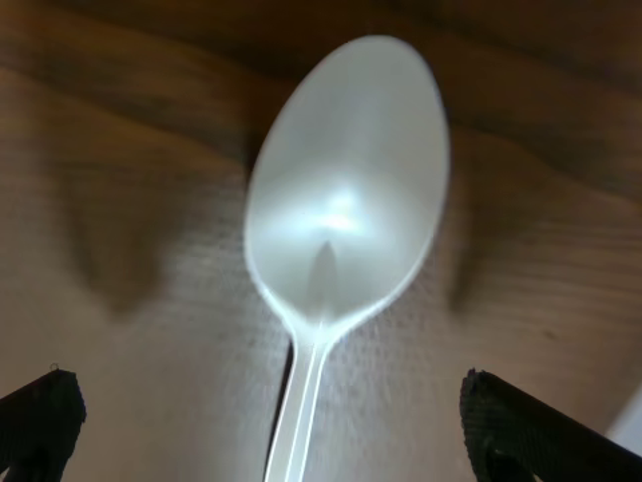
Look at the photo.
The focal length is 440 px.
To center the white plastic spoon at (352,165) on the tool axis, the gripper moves 1.7 cm to the right and 5.0 cm up.
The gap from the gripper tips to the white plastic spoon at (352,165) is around 5.3 cm.
